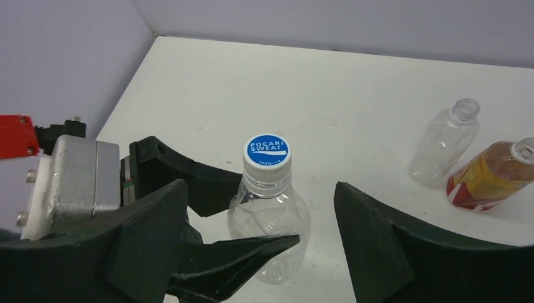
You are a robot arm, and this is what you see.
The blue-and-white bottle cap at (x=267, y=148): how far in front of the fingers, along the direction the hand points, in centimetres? About 2.5 cm, forward only.
